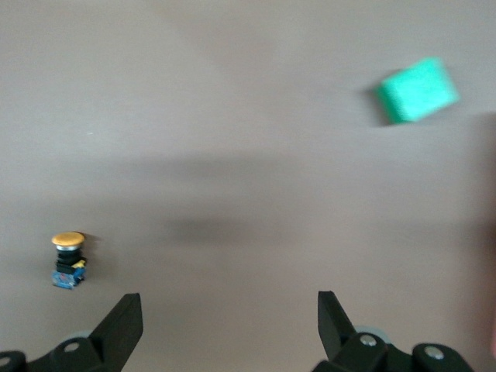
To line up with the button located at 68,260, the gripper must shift left.
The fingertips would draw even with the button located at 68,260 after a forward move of 25.8 cm.
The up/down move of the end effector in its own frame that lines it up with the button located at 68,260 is 7.5 cm down.
